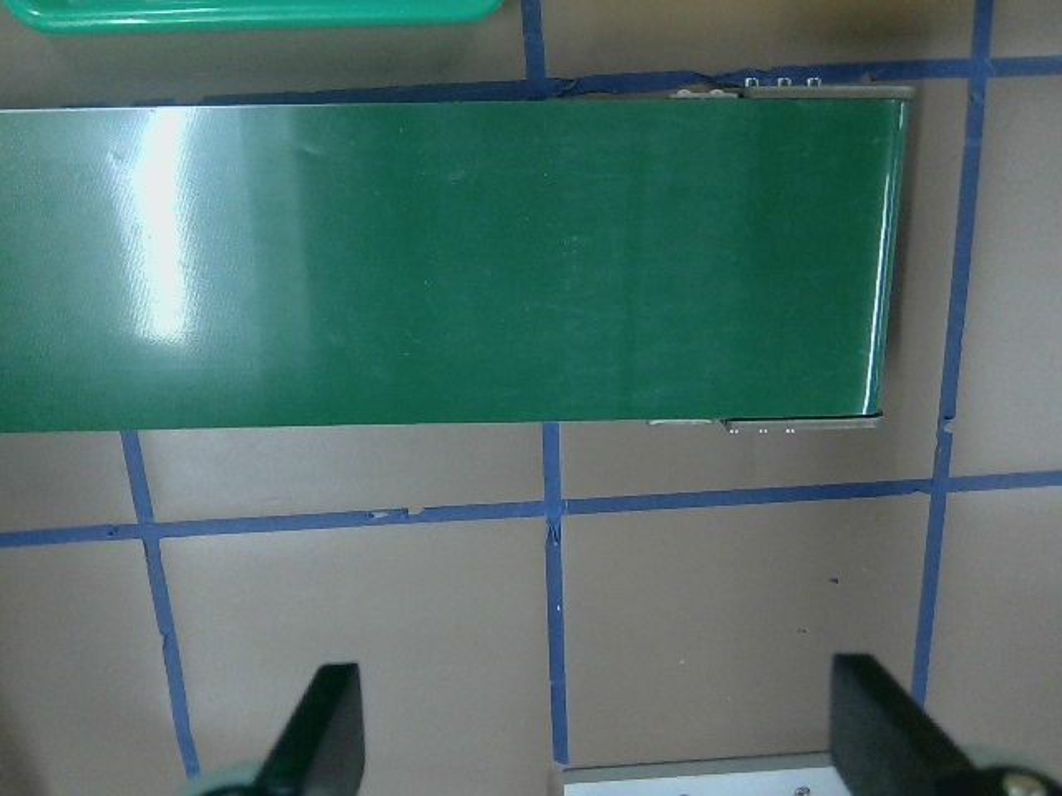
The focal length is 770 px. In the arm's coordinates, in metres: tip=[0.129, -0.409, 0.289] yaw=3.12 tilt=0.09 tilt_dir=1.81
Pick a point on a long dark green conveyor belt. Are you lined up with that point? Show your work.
Long dark green conveyor belt: at (566, 257)
Where the gripper would land: (548, 426)
Offset right in the image ≈ 0.011 m
Offset up in the image ≈ 0.081 m
Image right, in the arm's axes = (cos(yaw), sin(yaw)) = (cos(3.12), sin(3.12)) = (-1.000, 0.022)
Image up, in the arm's axes = (-sin(yaw), cos(yaw)) = (-0.022, -1.000)
Move = offset right · image right + offset up · image up = 0.011 · (-1.000, 0.022) + 0.081 · (-0.022, -1.000) = (-0.013, -0.081) m
Goal = tip + move = (0.129, -0.409) + (-0.013, -0.081) = (0.116, -0.490) m
Length of the move = √((-0.013)² + (-0.081)²) = 0.082 m
Lined up (within 0.02 m)? 0.082 ≥ 0.02, so no
